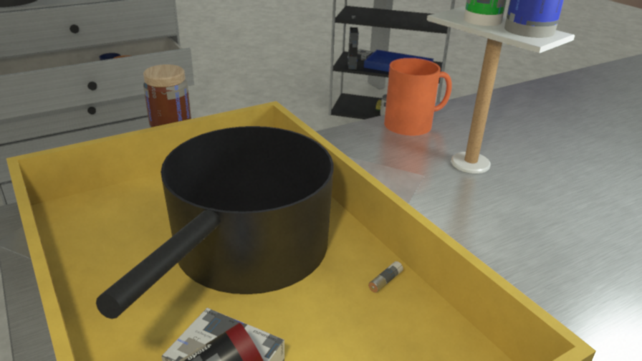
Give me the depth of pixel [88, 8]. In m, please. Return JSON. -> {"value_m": 1.698}
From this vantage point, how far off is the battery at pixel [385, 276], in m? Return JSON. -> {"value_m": 0.634}
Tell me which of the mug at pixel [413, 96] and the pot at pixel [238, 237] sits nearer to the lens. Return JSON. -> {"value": "pot"}
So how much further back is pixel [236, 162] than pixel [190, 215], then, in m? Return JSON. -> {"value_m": 0.169}
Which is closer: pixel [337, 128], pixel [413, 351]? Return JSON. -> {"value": "pixel [413, 351]"}
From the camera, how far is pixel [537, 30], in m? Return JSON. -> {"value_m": 0.722}
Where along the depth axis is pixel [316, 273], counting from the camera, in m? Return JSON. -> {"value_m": 0.656}
